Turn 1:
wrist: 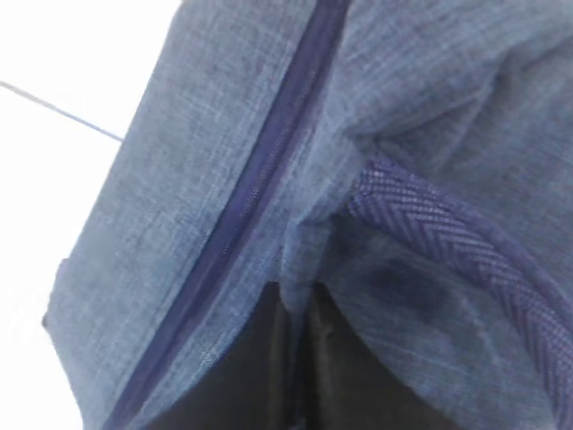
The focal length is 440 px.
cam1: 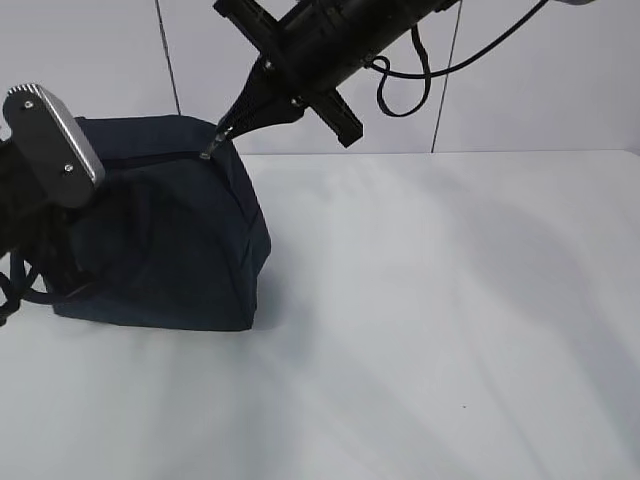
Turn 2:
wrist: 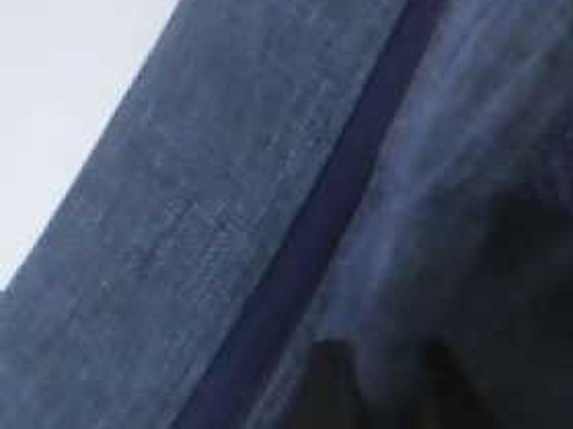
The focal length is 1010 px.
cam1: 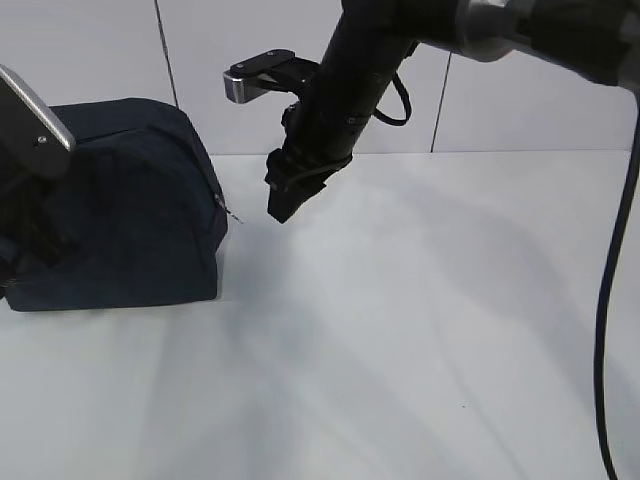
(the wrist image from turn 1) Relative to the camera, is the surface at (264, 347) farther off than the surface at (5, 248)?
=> No
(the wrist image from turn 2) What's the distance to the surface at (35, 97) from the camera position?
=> Around 34.1 cm
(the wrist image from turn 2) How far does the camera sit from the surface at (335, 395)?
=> Around 10.2 cm
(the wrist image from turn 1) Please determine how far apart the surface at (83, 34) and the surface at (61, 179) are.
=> Around 10.3 cm
